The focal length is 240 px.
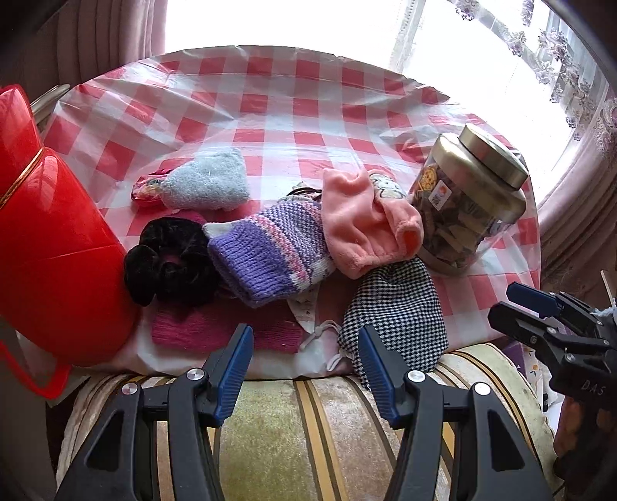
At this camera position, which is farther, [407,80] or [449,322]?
[407,80]

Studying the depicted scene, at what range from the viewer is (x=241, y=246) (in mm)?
169

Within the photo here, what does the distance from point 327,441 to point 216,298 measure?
0.137m

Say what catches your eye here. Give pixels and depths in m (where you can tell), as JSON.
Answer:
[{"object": "magenta knit", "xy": [216, 327], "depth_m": 0.178}, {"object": "striped cushion", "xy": [308, 431], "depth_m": 0.122}, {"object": "red flask", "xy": [50, 246]}, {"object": "black scrunchie", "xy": [169, 262], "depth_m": 0.171}, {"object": "checked black-and-white pouch", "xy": [397, 316], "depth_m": 0.195}, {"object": "gold lid", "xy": [493, 156], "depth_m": 0.160}]

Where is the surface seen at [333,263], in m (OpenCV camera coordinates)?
(0.026, -0.002, 0.208)

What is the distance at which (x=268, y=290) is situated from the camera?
162mm

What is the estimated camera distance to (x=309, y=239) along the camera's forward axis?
205 millimetres

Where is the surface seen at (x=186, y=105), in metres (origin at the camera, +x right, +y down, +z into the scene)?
(-0.226, -0.307, 0.337)

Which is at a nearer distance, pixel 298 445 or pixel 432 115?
pixel 298 445

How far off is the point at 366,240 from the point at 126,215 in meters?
0.292

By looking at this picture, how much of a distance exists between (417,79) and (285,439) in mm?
777

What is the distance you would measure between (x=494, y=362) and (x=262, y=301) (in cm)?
24.2

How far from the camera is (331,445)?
0.113 m

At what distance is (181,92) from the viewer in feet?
1.089

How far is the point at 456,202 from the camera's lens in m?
0.208

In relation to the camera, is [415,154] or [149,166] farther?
[415,154]

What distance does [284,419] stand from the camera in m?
0.131

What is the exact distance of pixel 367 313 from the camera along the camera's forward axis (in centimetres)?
19.8
